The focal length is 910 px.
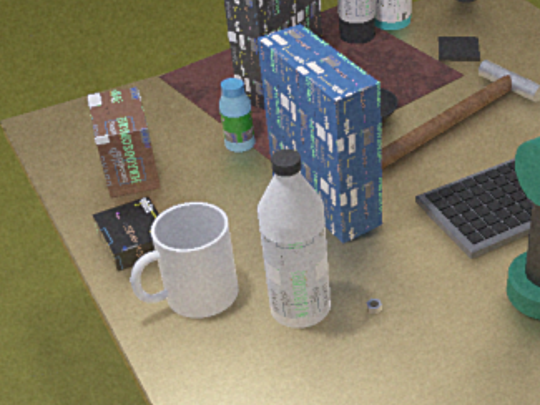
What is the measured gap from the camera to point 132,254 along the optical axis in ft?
3.736

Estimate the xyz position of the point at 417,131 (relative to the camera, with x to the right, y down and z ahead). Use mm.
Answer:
(207, -100, 1276)

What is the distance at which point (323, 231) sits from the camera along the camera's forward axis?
98.0 cm

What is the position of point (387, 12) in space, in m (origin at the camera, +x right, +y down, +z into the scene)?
(0.198, -0.322, 1.534)

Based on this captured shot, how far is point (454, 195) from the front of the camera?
1174mm

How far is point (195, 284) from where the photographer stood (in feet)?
3.405

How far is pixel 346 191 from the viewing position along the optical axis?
1.099 meters

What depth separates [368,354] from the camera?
1001mm

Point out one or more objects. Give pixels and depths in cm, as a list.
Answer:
- box [270,5]: 130.5 cm
- hammer [464,108]: 131.7 cm

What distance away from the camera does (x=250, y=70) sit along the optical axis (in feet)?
4.464

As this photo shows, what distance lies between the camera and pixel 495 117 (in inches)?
52.49
